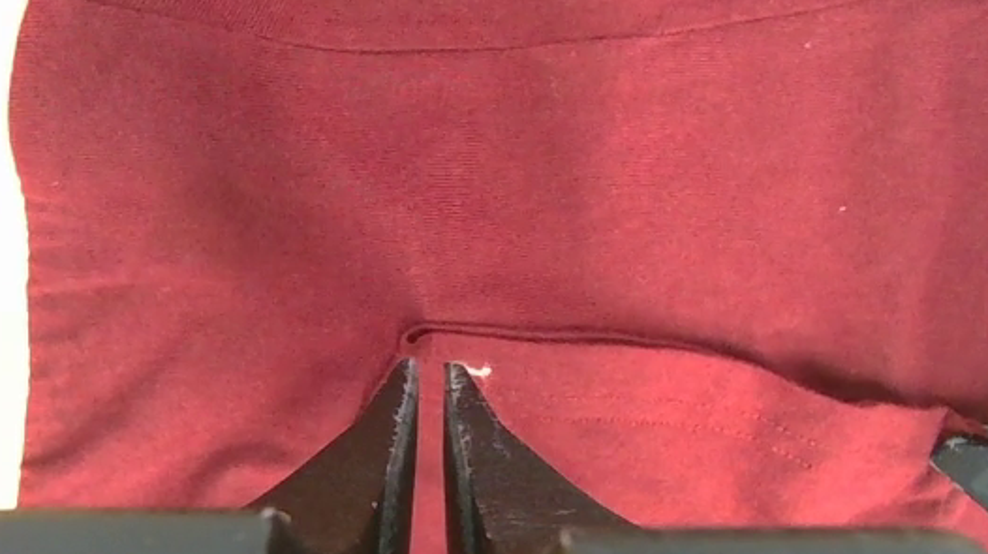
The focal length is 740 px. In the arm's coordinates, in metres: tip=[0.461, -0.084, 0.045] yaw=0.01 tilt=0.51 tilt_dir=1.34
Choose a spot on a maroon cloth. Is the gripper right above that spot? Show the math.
Maroon cloth: pixel (633, 123)
Where the gripper would land: (413, 324)
Gap right in the image ≈ 0.050 m
Gap up in the image ≈ 0.047 m
Image right, in the arm's axes = (cos(yaw), sin(yaw)) = (cos(0.01), sin(0.01)) = (1.000, 0.010)
Image up, in the arm's axes = (-sin(yaw), cos(yaw)) = (-0.010, 1.000)
Move = gap right · image right + gap up · image up = 0.050 · (1.000, 0.010) + 0.047 · (-0.010, 1.000) = (0.050, 0.048) m
Target = tip + move = (0.461, -0.084) + (0.050, 0.048) = (0.511, -0.036) m
Distance to move = √(0.050² + 0.048²) = 0.069 m
Lined up (within 0.02 m)? 0.069 ≥ 0.02, so no
